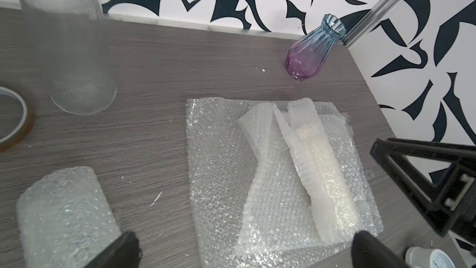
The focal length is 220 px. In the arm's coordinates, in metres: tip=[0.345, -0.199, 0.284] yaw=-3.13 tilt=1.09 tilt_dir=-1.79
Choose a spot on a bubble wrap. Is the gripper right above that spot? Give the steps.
Bubble wrap: at (214, 168)
Going straight down, the gripper lands at: (161, 264)
Gap right in the image ≈ 0.063 m
Gap up in the image ≈ 0.133 m
Image right, in the arm's axes = (cos(yaw), sin(yaw)) = (cos(-3.13), sin(-3.13)) = (-1.000, -0.012)
Image up, in the arm's axes = (-sin(yaw), cos(yaw)) = (0.012, -1.000)
Move = gap right × image right + gap up × image up = 0.063 × (-1.000, -0.012) + 0.133 × (0.012, -1.000) = (-0.061, -0.134) m
Target = tip + move = (0.345, -0.199) + (-0.061, -0.134) = (0.284, -0.333) m
Length of the move = √((-0.061)² + (-0.134)²) = 0.147 m
Lined up (within 0.02 m)? 0.147 ≥ 0.02, so no
